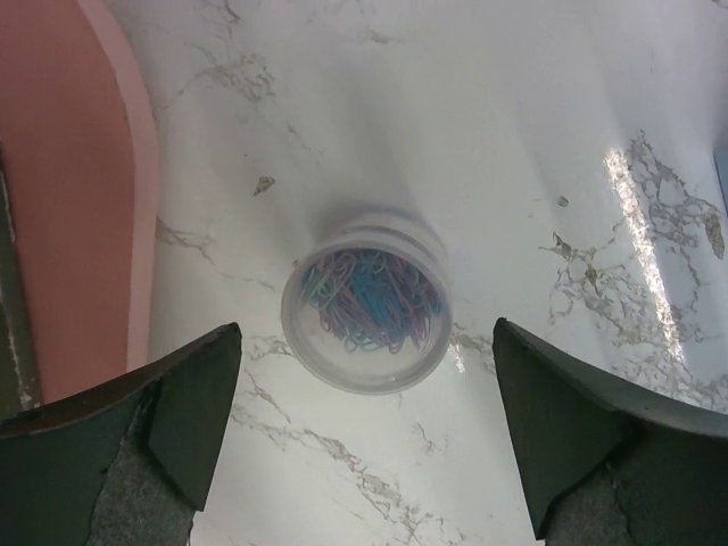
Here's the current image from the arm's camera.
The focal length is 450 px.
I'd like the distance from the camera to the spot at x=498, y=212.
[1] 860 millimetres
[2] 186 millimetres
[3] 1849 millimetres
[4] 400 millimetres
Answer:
[2]
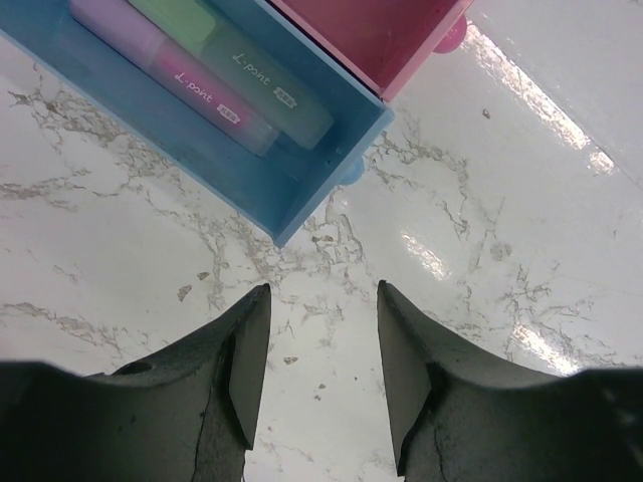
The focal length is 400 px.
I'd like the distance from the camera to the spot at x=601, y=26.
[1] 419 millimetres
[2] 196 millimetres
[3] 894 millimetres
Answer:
[2]
